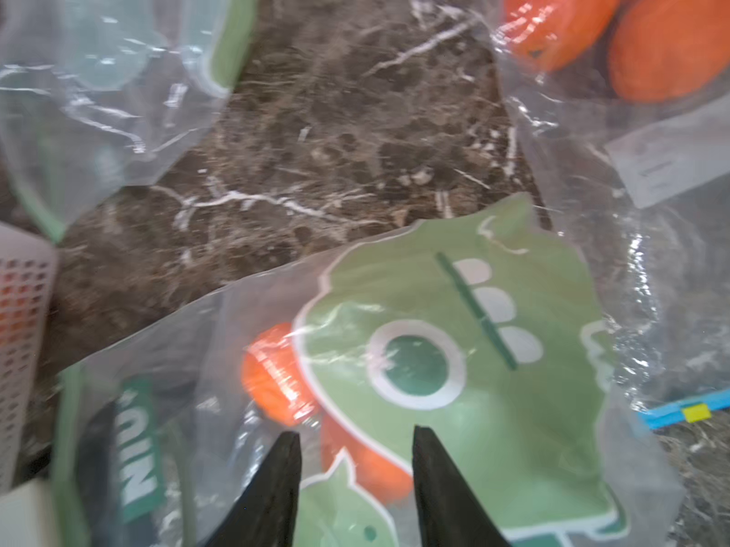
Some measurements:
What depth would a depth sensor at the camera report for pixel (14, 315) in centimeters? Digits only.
25.9
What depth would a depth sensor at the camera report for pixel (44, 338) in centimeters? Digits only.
29.7
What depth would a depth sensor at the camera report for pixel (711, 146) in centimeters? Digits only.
21.9
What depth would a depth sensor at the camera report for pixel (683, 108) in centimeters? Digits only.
22.2
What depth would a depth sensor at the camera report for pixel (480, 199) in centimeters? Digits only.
24.5
